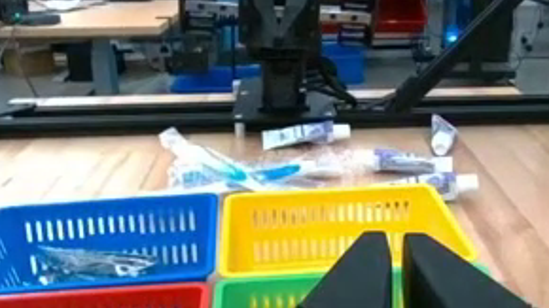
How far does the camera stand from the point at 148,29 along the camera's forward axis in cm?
196.6

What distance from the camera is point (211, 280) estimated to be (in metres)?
0.337

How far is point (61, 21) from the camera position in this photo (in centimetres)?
209.4

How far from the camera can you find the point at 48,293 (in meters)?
0.332

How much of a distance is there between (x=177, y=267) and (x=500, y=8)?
0.506 metres

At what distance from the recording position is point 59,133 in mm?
770

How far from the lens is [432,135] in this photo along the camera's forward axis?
2.253 feet

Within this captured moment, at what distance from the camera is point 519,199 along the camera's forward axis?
0.543 m

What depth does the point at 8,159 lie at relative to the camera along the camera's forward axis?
0.699 metres

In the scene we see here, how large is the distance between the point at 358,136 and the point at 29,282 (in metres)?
0.400

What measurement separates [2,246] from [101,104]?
1.425ft

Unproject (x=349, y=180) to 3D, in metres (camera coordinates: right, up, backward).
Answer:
(0.074, -0.026, -0.591)

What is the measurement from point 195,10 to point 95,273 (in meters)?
0.262

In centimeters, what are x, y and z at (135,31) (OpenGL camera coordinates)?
(-42.6, 38.2, -197.1)

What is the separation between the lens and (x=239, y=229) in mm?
440

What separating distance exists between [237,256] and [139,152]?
31.9cm

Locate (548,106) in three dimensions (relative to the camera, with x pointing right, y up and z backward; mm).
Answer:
(349, 60, -747)
